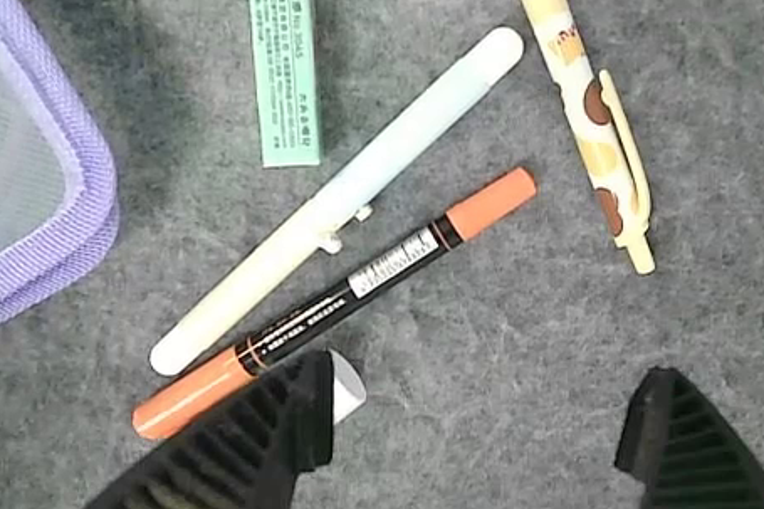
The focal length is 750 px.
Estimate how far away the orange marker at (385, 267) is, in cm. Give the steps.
Physical span ~ 14.1 cm
Opposite edges: (135, 430), (530, 173)
Apparent span = sqrt((530 - 135)**2 + (430 - 173)**2) = 471 px
Depth = focal length * physical span / apparent span = 750 * 14.1 / 471 = 22.5 cm
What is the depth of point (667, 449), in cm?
10.5
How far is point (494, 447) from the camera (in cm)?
23.7
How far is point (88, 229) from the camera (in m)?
0.188
